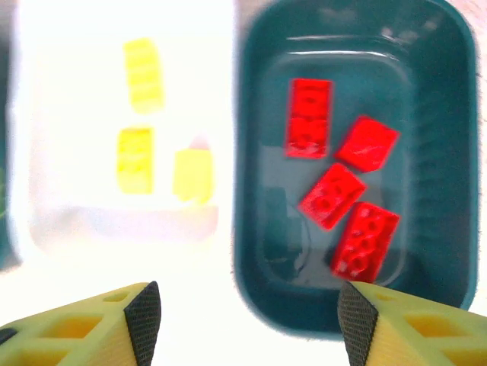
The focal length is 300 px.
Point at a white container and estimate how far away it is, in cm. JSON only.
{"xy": [70, 110], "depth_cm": 27.6}
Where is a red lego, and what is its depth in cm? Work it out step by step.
Location: (366, 239)
Opposite edges: (343, 235), (386, 252)
Apparent span = sqrt((386 - 343)**2 + (252 - 235)**2) = 46 px
Physical span ~ 3.6 cm
Depth = focal length * physical span / apparent span = 300 * 3.6 / 46 = 23.5 cm
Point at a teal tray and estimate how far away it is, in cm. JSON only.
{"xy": [398, 57], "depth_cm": 25.9}
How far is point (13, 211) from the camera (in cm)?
22.0
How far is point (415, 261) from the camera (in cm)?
25.0
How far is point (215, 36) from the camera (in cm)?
28.1
